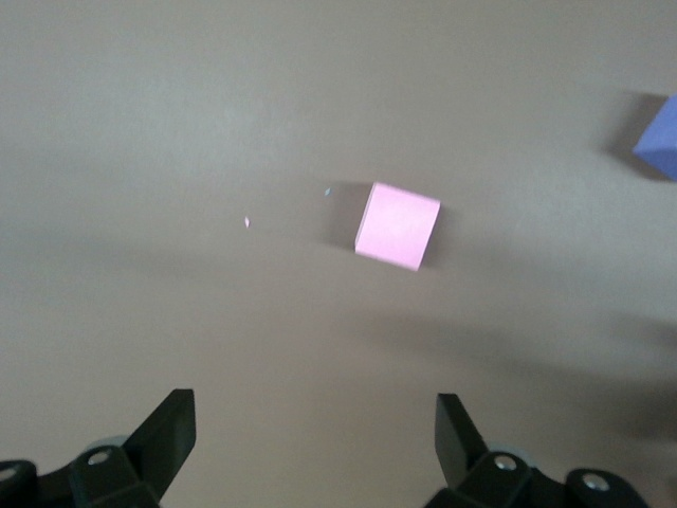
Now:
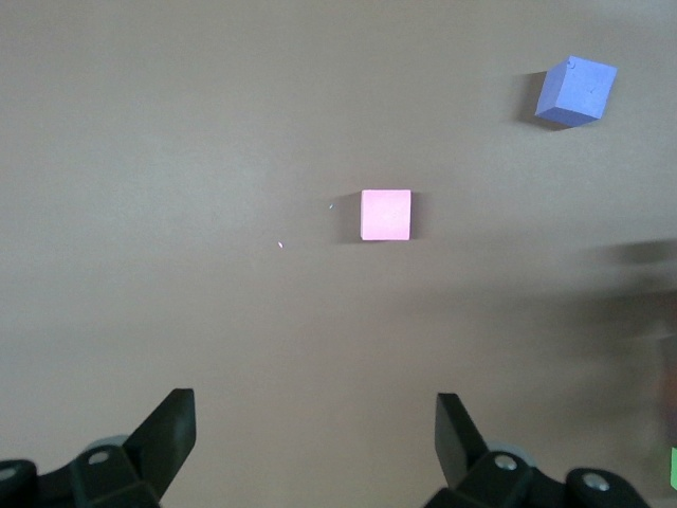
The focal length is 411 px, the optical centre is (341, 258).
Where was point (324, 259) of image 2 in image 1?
[298, 257]
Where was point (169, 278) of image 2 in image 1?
[90, 222]
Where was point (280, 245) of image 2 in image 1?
[247, 221]
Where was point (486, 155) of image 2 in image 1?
[550, 184]
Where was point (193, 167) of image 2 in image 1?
[158, 83]
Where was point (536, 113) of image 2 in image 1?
[636, 150]
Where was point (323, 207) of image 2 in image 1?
[316, 190]
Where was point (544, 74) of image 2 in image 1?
[663, 100]
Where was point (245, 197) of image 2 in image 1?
[218, 145]
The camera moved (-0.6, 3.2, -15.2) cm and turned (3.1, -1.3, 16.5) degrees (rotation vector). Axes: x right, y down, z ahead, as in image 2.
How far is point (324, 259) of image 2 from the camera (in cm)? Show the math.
In image 1: (298, 257)
Lens distortion: small
Without the rotation = (298, 257) rotated by (-3.1, 1.3, -16.5) degrees = (312, 290)
Disparity in y = 290 - 259 = 31 px
Pixels from centre = 290 - 258 = 32 px
Depth = (focal length · move down - pixels from centre · move ahead) / disparity = (411 · 3.2 - 32 · (-15.2)) / 31 = (1315.2 - (-486.4)) / 31 = 1801.6 / 31 = 58.1 cm
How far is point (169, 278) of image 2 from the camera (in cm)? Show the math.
In image 1: (90, 222)
Lens distortion: small
Without the rotation = (90, 222) rotated by (-3.1, 1.3, -16.5) degrees = (105, 315)
Disparity in x = 105 - 169 = -64 px
Pixels from centre = 105 - 341 = -236 px
Depth = (focal length · move right - pixels from centre · move ahead) / disparity = (411 · (-0.6) - (-236) · (-15.2)) / (-64) = (-246.6 - 3587.2) / (-64) = -3833.8 / (-64) = 59.9 cm
